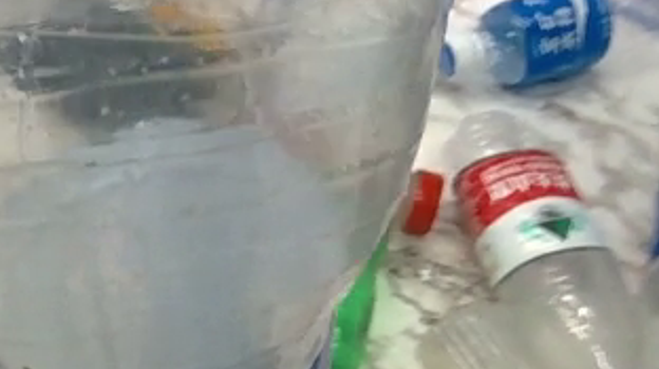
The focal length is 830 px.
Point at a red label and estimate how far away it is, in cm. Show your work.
Location: (503, 182)
Edge pixels: (461, 204), (564, 166)
Size in pixels = √((564 − 461)² + (204 − 166)²) = 110 px
Real size ≈ 6.6 cm
Depth = focal length × real size ÷ size in pixels = 830 × 6.6 ÷ 110 = 49.8 cm
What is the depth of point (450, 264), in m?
0.523
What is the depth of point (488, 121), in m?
0.555
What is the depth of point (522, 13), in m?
0.568
